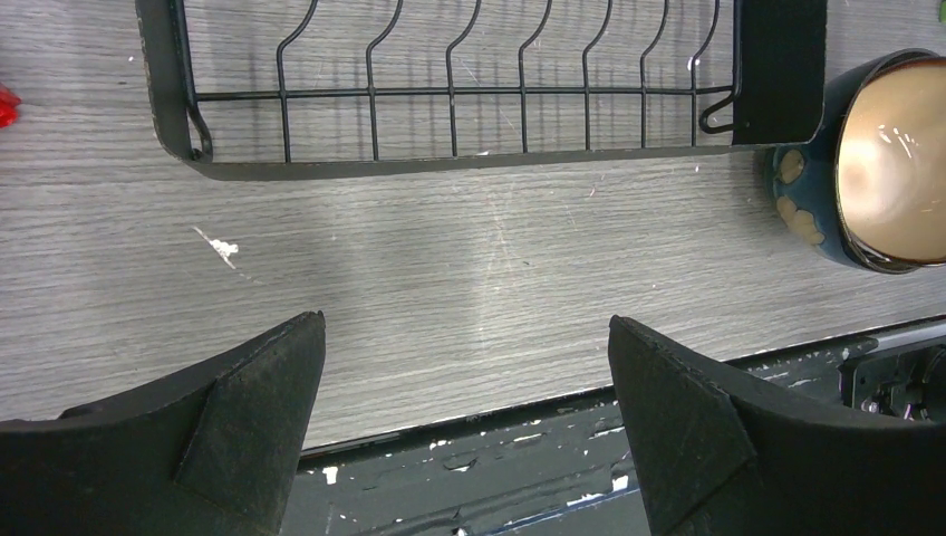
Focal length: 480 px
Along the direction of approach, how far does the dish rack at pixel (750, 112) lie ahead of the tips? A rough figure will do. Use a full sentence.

The forward offset of the dish rack at pixel (750, 112) from the gripper's fingertips along the gripper's axis is 16 cm.

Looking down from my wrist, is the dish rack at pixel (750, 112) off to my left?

no

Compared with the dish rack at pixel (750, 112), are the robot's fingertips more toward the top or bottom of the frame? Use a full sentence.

The robot's fingertips are nearer the bottom of the frame than the dish rack at pixel (750, 112).

